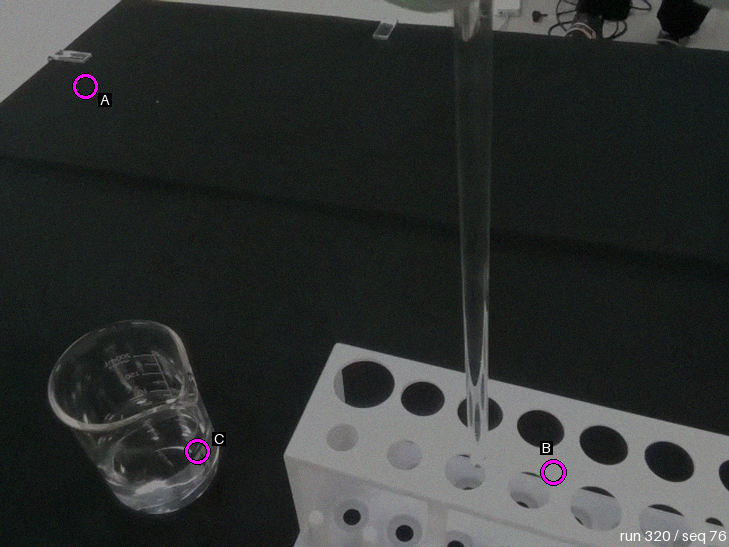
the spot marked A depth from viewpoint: 0.76 meters
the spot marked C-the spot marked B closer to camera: The spot marked B
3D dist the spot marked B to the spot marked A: 0.66 meters
